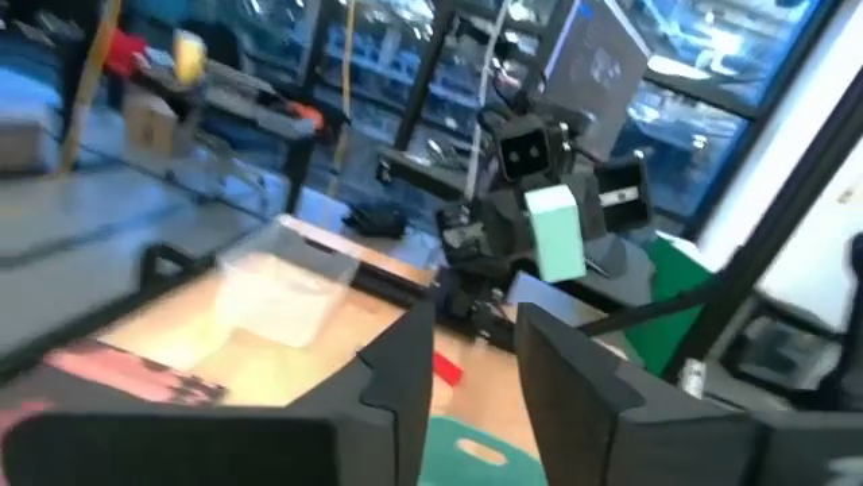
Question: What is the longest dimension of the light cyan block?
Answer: 7.3 cm.

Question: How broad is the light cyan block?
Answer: 3.5 cm.

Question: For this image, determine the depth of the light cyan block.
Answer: 32.9 cm.

